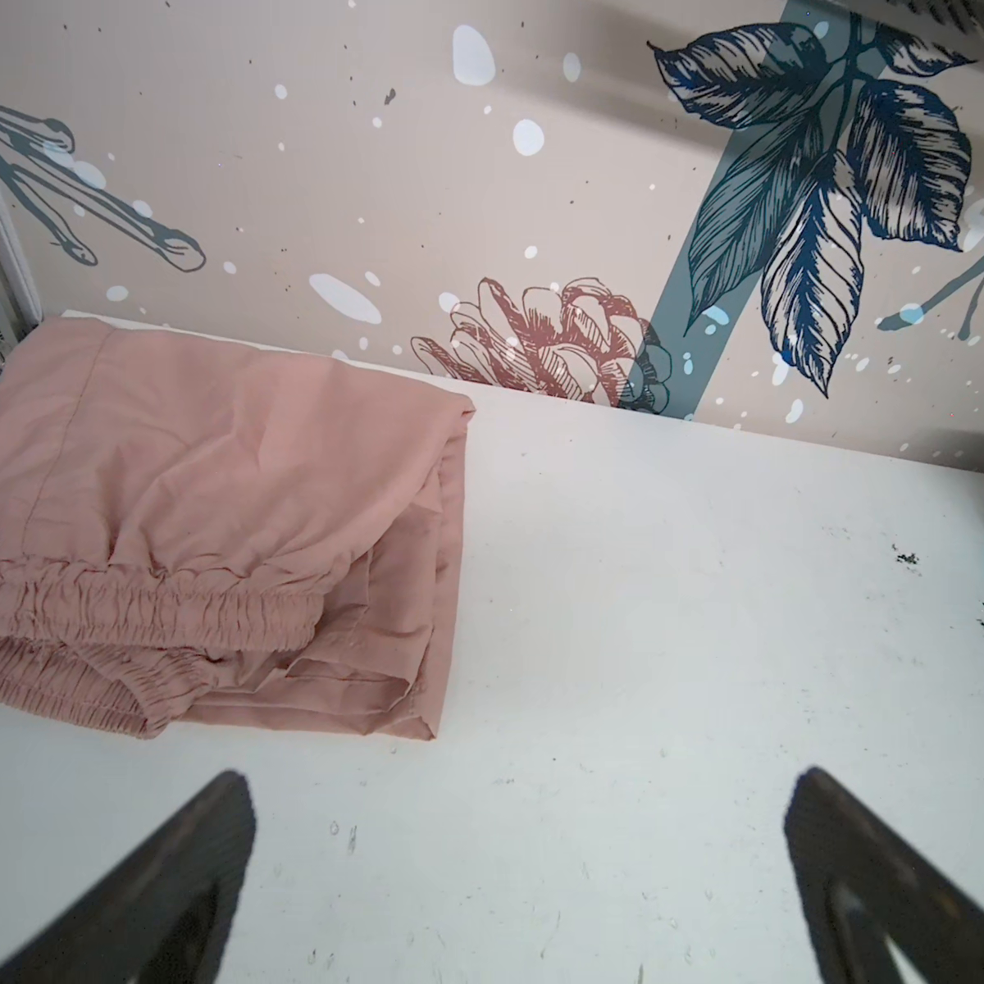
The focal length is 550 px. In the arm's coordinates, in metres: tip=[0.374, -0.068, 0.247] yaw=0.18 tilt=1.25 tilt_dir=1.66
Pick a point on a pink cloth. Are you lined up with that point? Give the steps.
Pink cloth: at (173, 538)
Going straight down, the gripper lands at: (386, 967)
Gap right in the image ≈ -0.152 m
Gap up in the image ≈ 0.175 m
Image right, in the arm's axes = (cos(yaw), sin(yaw)) = (cos(0.18), sin(0.18)) = (0.984, 0.179)
Image up, in the arm's axes = (-sin(yaw), cos(yaw)) = (-0.179, 0.984)
Move = gap right * image right + gap up * image up = -0.152 * (0.984, 0.179) + 0.175 * (-0.179, 0.984) = (-0.181, 0.145) m
New position = tip + move = (0.374, -0.068) + (-0.181, 0.145) = (0.193, 0.077) m
Distance to move = sqrt((-0.181)^2 + 0.145^2) = 0.232 m
Lined up (within 0.02 m)? 0.232 >= 0.02, so no
